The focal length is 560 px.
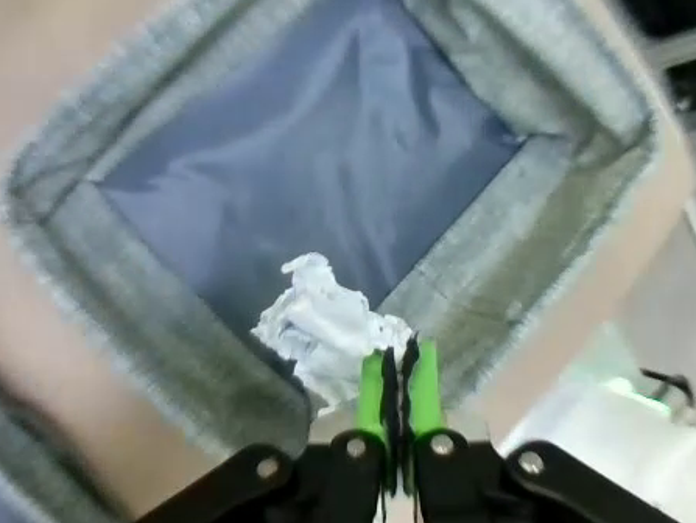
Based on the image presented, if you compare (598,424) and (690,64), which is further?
(690,64)

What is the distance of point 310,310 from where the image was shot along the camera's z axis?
0.513ft

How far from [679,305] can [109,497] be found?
1.809 meters

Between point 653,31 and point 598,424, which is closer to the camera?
point 598,424

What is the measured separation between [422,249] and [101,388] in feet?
0.651

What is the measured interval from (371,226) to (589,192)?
0.129 meters

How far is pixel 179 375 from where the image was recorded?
271 millimetres

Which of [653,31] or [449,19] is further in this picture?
[653,31]

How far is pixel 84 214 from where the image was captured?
0.263 meters

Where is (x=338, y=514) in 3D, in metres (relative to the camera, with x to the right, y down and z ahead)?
(-0.002, 0.043, 0.089)

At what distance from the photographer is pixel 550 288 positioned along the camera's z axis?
26.4 centimetres

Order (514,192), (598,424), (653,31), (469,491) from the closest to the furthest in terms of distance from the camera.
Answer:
(469,491), (514,192), (598,424), (653,31)

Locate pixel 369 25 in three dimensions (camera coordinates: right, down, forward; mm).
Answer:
(12, -139, 314)

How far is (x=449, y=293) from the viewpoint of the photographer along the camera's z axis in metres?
0.328

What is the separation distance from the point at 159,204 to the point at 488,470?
0.228 m

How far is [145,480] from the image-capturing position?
0.945 feet

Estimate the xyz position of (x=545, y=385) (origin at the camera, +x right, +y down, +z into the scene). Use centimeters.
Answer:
(13.7, 8.8, 37.3)

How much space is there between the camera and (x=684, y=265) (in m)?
1.626

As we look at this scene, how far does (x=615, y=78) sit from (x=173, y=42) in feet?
0.766

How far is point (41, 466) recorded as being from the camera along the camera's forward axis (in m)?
0.239

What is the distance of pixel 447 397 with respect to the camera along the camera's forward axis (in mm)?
257

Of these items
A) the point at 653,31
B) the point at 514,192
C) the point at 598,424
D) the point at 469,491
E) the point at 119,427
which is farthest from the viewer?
the point at 653,31

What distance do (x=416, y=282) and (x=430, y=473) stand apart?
0.762 feet
